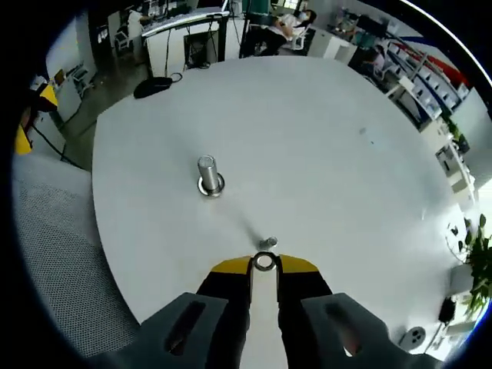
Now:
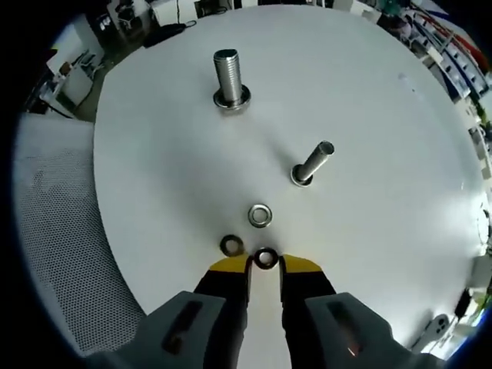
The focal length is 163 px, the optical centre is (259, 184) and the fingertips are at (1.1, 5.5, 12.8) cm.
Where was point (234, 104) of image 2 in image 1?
[213, 192]
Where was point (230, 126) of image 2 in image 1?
[210, 207]
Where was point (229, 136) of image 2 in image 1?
[209, 218]
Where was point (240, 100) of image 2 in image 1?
[217, 188]
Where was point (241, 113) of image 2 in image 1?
[218, 197]
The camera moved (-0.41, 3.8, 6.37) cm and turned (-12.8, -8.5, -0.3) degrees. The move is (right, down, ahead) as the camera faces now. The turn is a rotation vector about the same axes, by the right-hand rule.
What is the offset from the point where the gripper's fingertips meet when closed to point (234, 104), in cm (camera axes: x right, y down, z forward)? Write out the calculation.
Same point in image 1: (213, 192)
Lens distortion: too large to triangulate
Depth ≈ 13.5 cm
Right of the camera ≈ -2.2 cm
Down from the camera ≈ -7.4 cm
From the fingertips = (right, down, depth) − fingertips = (-2.2, -7.4, 13.5) − (1.1, 5.5, 12.8) = (-3.3, -12.9, 0.7) cm
Is that point where the fingertips would close? no
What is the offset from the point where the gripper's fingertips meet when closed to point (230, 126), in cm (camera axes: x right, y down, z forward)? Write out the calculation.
Same point in image 1: (210, 207)
Lens distortion: too large to triangulate
Depth ≈ 14.5 cm
Right of the camera ≈ -2.7 cm
Down from the camera ≈ -5.5 cm
From the fingertips = (right, down, depth) − fingertips = (-2.7, -5.5, 14.5) − (1.1, 5.5, 12.8) = (-3.8, -11.0, 1.7) cm
Is that point where the fingertips would close? no
